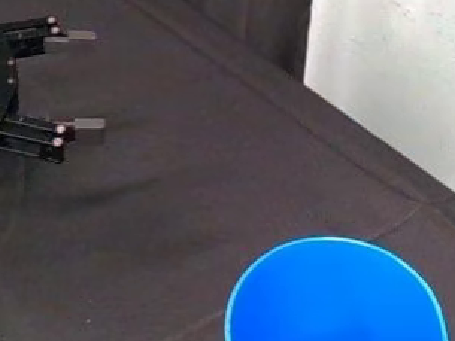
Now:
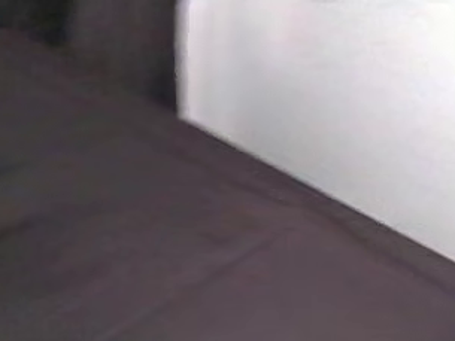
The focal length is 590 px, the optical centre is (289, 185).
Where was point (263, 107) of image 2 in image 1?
[385, 81]
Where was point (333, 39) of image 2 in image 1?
out of view
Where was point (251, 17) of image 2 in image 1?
out of view
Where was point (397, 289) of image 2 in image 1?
out of view
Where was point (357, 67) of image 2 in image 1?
out of view
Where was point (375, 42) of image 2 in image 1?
out of view
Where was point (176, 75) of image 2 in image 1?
[301, 38]
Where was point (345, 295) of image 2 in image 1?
out of view
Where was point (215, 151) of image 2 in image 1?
[337, 128]
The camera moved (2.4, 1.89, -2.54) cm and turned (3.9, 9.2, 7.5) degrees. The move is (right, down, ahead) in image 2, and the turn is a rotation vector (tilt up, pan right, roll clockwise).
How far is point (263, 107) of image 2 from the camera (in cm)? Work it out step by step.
Match in image 1: (385, 81)
Lens distortion: small
Without the rotation = (385, 81) rotated by (-3.9, -9.2, -7.5) degrees = (278, 118)
Parallax in x = 278 - 263 = 15 px
Pixels from centre = 278 - 289 = -11 px
Depth = (focal length * move right - pixels from centre * move ahead) / parallax = (590 * 2.4 - (-11) * (-2.54)) / 15 = (1416 - 27.94) / 15 = 1388.06 / 15 = 92.5 cm
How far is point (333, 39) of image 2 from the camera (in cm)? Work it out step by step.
Match in image 1: out of view, so can't triangulate
Estimated depth ≈ 80.1 cm
